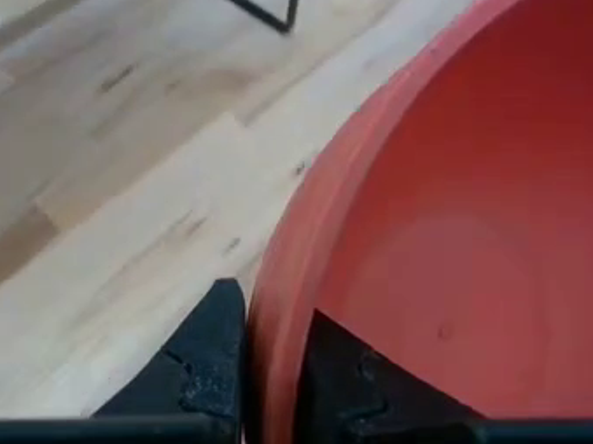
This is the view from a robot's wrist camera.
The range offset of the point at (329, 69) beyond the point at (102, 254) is 111 millimeters.
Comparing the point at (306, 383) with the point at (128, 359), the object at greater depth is the point at (128, 359).
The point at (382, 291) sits 137 millimeters from the camera.
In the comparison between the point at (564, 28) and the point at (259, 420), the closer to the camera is the point at (259, 420).
